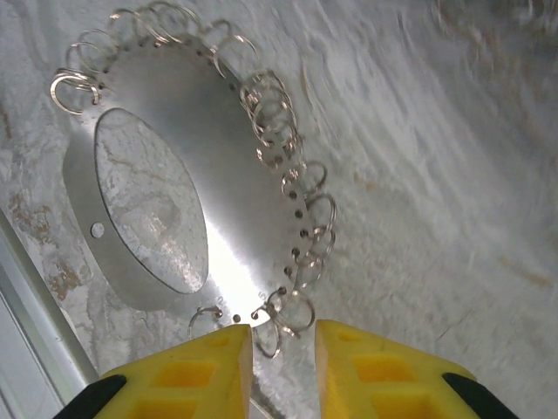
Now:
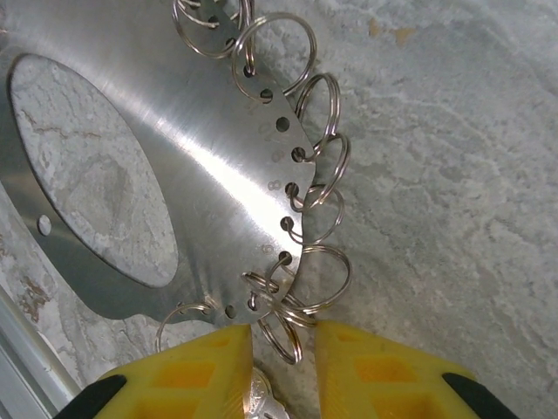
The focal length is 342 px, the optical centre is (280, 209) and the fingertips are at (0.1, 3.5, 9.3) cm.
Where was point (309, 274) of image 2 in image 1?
[293, 304]
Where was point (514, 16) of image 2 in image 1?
[421, 197]
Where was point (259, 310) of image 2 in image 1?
[258, 319]
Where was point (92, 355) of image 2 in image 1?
[109, 333]
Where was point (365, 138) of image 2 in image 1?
[339, 233]
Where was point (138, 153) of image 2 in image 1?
[192, 200]
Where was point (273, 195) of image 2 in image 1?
[283, 253]
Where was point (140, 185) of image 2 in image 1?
[187, 222]
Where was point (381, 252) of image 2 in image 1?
[334, 298]
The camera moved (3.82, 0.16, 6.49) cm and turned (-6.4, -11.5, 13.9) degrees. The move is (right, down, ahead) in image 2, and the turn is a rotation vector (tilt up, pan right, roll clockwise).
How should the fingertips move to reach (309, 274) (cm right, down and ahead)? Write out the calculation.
In image 1: (293, 304)
Lens distortion: small
Without the rotation = (293, 304) rotated by (6.4, 11.5, -13.9) degrees = (380, 252)
Parallax in x = 380 - 309 = 71 px
Pixels from centre = 380 - 280 = 100 px
Depth = (focal length * move right - pixels from centre * move ahead) / parallax = (342 * 3.82 - 100 * 6.49) / 71 = (1306.44 - 649) / 71 = 657.44 / 71 = 9.3 cm
Right of the camera = (x - centre x) * depth / focal length = (309 - 280) * 9.3 / 342 = 0.8 cm
Down from the camera = (y - centre y) * depth / focal length = (274 - 209) * 9.3 / 342 = 1.8 cm
Offset = (right, down, depth) - fingertips = (0.8, 1.8, 9.3) - (0.1, 3.5, 9.3) = (0.7, -1.7, 0.0) cm
Between the fingers? maybe
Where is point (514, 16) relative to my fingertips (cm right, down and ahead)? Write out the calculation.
In image 1: (421, 197)
Lens distortion: small
Without the rotation = (421, 197) rotated by (6.4, 11.5, -13.9) degrees = (499, 108)
Parallax in y = 108 - 16 = 92 px
Pixels from centre = 108 - 209 = -101 px
Depth = (focal length * move down - pixels from centre * move ahead) / parallax = (342 * 0.16 - (-101) * 6.49) / 92 = (54.72 - (-655.49)) / 92 = 710.21 / 92 = 7.7 cm
Right of the camera = (x - centre x) * depth / focal length = (514 - 280) * 7.7 / 342 = 5.3 cm
Down from the camera = (y - centre y) * depth / focal length = (16 - 209) * 7.7 / 342 = -4.3 cm
Offset = (right, down, depth) - fingertips = (5.3, -4.3, 7.7) - (0.1, 3.5, 9.3) = (5.2, -7.8, -1.6) cm
Between the fingers? no
